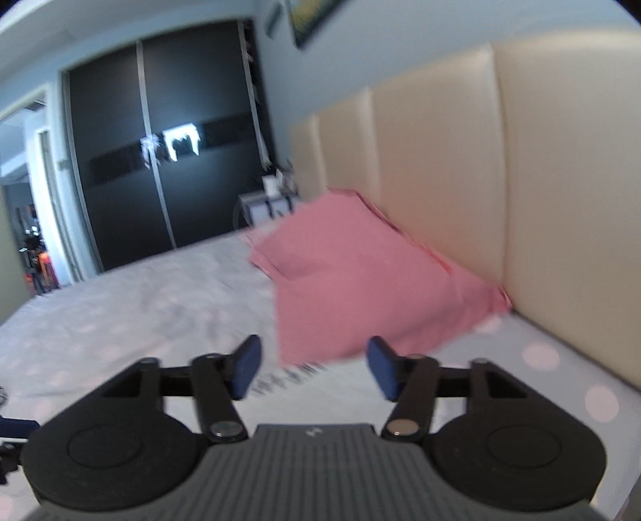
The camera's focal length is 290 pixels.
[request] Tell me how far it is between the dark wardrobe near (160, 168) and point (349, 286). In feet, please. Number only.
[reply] 7.4
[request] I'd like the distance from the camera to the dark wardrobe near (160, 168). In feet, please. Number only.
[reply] 7.2
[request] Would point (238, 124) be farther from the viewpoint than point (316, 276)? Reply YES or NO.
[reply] YES
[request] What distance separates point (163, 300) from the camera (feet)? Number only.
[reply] 3.0
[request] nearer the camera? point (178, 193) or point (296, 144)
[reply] point (296, 144)
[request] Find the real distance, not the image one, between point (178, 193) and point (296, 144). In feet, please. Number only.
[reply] 4.2
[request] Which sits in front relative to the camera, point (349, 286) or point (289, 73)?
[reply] point (349, 286)
